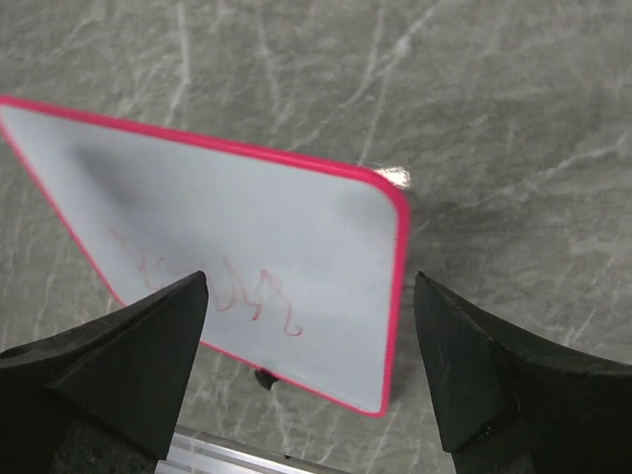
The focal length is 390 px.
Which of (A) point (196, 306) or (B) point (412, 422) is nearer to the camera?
(A) point (196, 306)

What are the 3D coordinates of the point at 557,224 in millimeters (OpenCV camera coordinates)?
(202, -11, 322)

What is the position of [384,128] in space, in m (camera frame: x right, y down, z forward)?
(0.067, -0.106, 0.380)

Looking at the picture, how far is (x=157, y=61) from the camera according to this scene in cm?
49.6

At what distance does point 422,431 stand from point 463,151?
0.27m

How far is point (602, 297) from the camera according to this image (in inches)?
12.26

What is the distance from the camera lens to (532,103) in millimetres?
325

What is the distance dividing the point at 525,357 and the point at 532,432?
0.043 feet

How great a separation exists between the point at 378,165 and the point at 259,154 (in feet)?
0.64

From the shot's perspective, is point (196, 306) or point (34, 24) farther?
point (34, 24)

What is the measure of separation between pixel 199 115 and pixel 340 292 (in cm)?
32.1

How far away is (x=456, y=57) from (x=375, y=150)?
10.9cm

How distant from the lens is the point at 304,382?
15.53 inches

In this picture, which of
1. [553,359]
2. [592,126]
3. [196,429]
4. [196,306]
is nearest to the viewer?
[553,359]

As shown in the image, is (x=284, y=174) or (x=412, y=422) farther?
(x=412, y=422)

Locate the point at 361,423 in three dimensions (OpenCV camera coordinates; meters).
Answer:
(0.048, 0.194, 0.406)

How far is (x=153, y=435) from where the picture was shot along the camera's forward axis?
105 mm

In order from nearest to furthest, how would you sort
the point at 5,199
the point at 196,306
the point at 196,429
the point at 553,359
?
the point at 553,359, the point at 196,306, the point at 196,429, the point at 5,199

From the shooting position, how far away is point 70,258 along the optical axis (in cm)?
59.2

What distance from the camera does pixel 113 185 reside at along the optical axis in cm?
30.8

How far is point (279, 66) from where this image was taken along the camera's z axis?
1.392 feet

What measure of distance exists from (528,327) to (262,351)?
24.8 centimetres

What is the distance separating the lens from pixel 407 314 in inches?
14.95
